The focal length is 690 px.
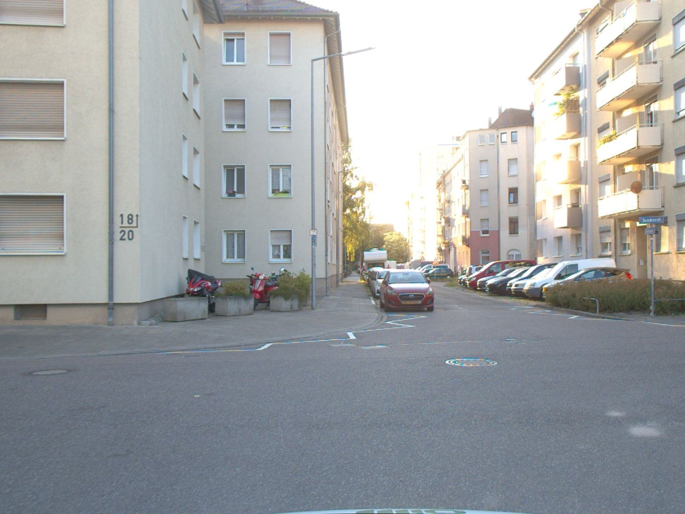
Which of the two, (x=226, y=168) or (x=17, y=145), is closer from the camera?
(x=17, y=145)

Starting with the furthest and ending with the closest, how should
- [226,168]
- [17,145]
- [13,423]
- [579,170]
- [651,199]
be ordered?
[579,170] → [226,168] → [651,199] → [17,145] → [13,423]

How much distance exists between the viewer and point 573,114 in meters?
42.9

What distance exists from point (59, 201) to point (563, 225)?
33.4 m

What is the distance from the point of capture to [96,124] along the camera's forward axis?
701 inches

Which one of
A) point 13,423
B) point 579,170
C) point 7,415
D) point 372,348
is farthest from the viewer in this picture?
point 579,170

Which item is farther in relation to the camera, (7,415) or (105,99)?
(105,99)

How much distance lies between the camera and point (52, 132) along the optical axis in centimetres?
1802

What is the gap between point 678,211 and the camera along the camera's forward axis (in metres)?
30.2

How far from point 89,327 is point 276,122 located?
19131mm

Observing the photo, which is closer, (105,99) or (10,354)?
(10,354)

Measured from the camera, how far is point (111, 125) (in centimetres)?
1776

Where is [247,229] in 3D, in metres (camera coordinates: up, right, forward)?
(1.30, -4.68, 34.50)

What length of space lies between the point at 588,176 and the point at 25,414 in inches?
1550

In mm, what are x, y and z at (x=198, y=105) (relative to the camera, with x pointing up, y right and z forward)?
(5944, -5914, 28795)

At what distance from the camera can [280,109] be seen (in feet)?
114

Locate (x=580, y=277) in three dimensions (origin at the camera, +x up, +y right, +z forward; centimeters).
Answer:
(-86, 1040, 2981)

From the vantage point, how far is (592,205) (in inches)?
1628

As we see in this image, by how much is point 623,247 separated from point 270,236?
62.6 feet

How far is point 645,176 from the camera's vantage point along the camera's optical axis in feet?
110

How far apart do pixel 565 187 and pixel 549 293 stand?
2127 centimetres

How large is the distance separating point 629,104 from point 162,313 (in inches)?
1031

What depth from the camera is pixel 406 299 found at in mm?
24592
